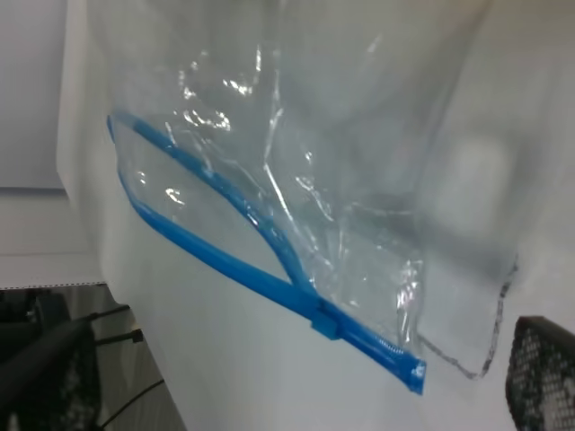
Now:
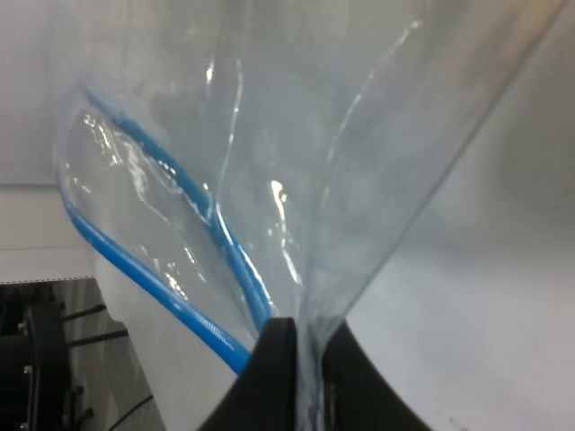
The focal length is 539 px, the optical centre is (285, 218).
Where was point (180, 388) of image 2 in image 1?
[182, 354]
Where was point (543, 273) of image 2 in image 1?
[460, 206]
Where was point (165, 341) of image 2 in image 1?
[168, 315]
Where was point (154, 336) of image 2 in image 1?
[157, 312]
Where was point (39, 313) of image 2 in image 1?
[46, 304]
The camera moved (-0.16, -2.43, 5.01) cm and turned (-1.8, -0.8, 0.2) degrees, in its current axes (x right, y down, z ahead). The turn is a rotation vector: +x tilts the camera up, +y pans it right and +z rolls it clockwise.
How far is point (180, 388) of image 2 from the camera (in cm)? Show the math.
Same point in image 1: (182, 354)
Lens distortion: small
With the camera's turn undone = (182, 354) rotated by (1.8, 0.8, -0.2) degrees = (191, 336)
Disparity in y = 336 - 388 = -52 px
Pixels from centre = 336 - 218 = 118 px
Depth = (focal length * move down - pixels from centre * move ahead) / disparity = (539 * (-2.43) - 118 * 5.01) / (-52) = (-1309.77 - 591.18) / (-52) = -1900.95 / (-52) = 36.6 cm
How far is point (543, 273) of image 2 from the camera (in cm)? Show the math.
Same point in image 1: (460, 206)
Lens distortion: small
With the camera's turn undone = (460, 206) rotated by (1.8, 0.8, -0.2) degrees = (469, 188)
Disparity in y = 188 - 273 = -85 px
Pixels from centre = 188 - 218 = -30 px
Depth = (focal length * move down - pixels from centre * move ahead) / disparity = (539 * (-2.43) - (-30) * 5.01) / (-85) = (-1309.77 - (-150.3)) / (-85) = -1159.47 / (-85) = 13.6 cm
